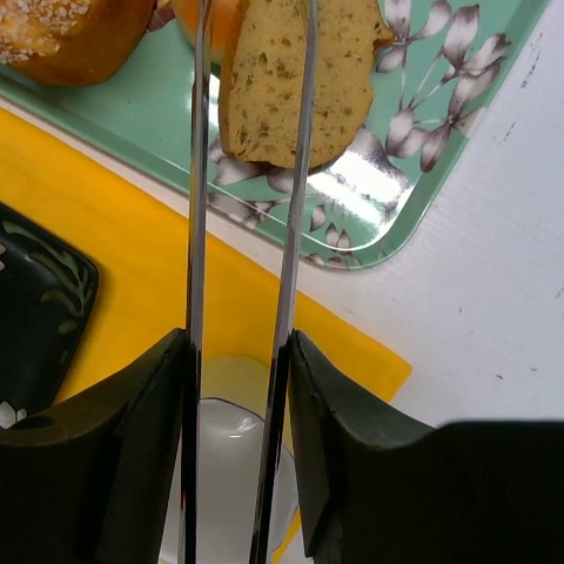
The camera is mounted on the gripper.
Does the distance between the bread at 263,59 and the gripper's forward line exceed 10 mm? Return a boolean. true
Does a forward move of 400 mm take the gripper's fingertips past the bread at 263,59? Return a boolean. true
